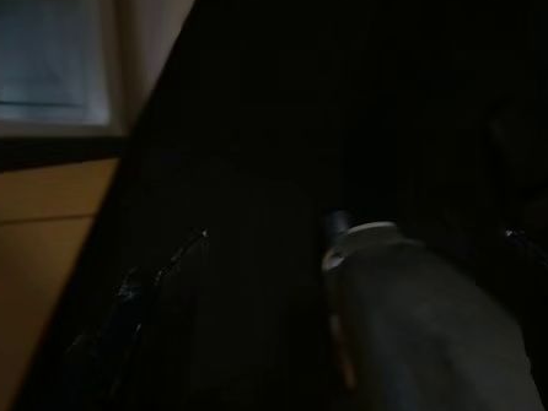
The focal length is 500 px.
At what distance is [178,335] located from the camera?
92 mm

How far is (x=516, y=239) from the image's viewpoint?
0.096 metres

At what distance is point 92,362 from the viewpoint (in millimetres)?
73

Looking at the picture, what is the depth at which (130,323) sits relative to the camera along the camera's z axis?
78 mm

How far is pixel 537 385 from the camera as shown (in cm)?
8.8

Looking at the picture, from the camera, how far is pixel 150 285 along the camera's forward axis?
0.277 ft

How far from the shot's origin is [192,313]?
3.99 inches

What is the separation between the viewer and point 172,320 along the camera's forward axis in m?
0.087

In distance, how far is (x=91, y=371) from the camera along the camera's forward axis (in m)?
0.072
